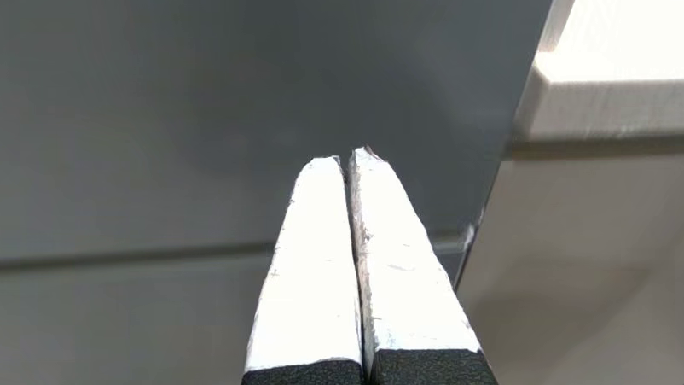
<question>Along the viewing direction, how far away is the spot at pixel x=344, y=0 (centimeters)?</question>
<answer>The camera is 18.9cm from the spot at pixel x=344, y=0.</answer>
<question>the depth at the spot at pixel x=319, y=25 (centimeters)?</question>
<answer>Maybe 19.3cm.</answer>
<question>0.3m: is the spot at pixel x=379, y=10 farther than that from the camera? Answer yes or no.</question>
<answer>No</answer>
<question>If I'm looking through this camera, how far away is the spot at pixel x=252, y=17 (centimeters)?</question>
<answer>The camera is 18.6cm from the spot at pixel x=252, y=17.</answer>
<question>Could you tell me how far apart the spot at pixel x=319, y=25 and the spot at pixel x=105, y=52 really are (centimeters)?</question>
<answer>Just about 7.4cm.</answer>
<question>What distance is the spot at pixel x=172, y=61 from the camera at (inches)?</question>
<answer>7.5in from the camera.</answer>
